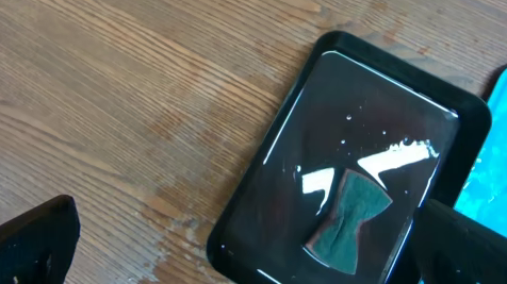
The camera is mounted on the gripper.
the dark green sponge lateral offset from jaws: Right: 12 cm.
TCP to the dark green sponge along tool axis: 21 cm.
